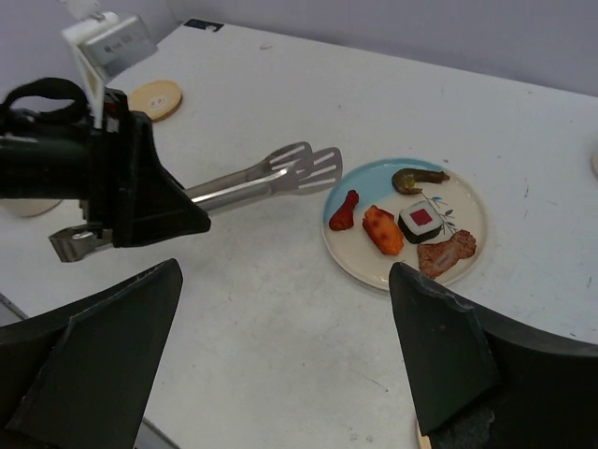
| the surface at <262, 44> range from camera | 777 mm |
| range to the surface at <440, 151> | 540 mm |
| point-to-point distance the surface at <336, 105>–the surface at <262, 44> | 274 mm |
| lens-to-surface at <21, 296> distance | 506 mm |
